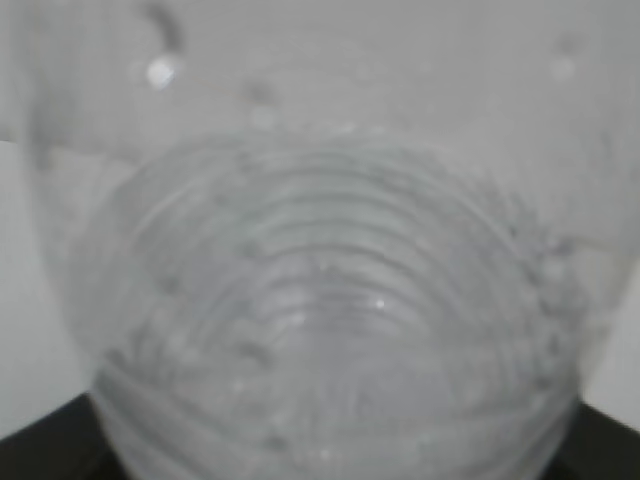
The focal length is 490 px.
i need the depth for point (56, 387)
It's 27.0 cm away.
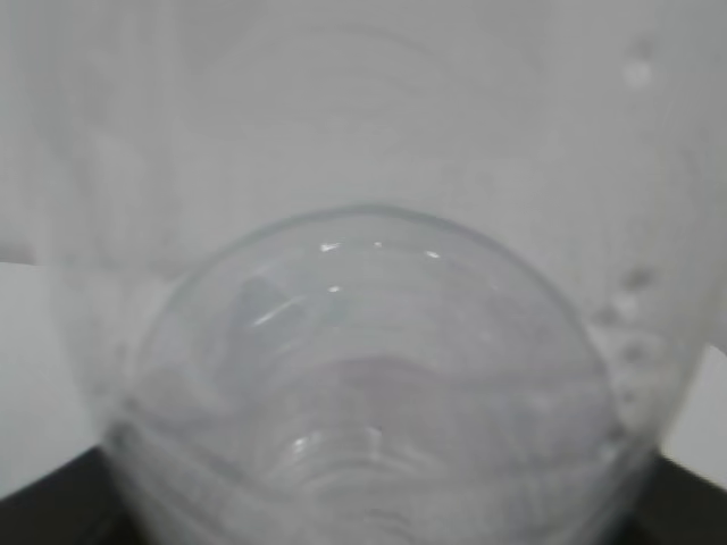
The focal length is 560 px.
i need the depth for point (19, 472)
It's 31.5 cm away.
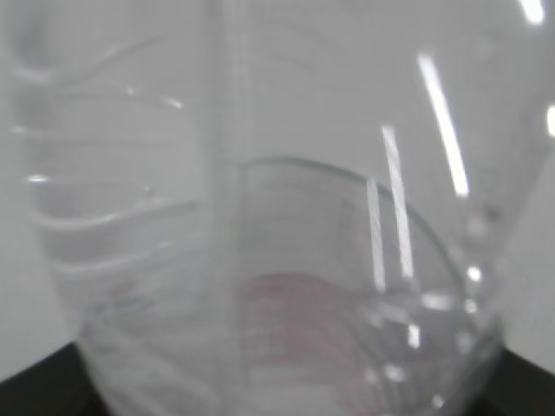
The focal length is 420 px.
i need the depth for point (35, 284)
It's 34.0 cm away.
